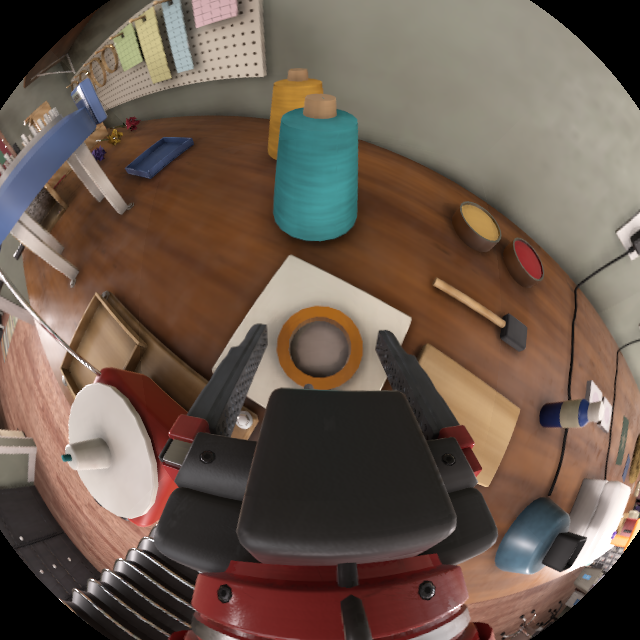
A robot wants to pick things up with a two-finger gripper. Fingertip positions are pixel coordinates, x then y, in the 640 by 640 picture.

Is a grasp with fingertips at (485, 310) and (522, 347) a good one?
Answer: No

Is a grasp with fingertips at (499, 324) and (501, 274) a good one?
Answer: No

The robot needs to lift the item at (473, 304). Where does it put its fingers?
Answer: [[479, 324], [483, 303]]

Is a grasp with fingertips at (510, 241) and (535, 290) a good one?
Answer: Yes

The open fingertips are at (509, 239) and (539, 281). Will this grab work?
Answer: Yes

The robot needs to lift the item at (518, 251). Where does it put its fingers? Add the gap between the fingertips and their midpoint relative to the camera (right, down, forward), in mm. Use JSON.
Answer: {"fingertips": [[504, 241], [534, 289]], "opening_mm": 90, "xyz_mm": [313, -86, 257]}

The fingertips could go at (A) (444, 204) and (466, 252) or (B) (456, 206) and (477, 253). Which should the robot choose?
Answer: B

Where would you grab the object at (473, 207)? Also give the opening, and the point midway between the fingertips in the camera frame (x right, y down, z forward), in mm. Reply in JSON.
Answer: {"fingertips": [[451, 209], [494, 251]], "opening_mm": 90, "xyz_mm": [226, -132, 269]}

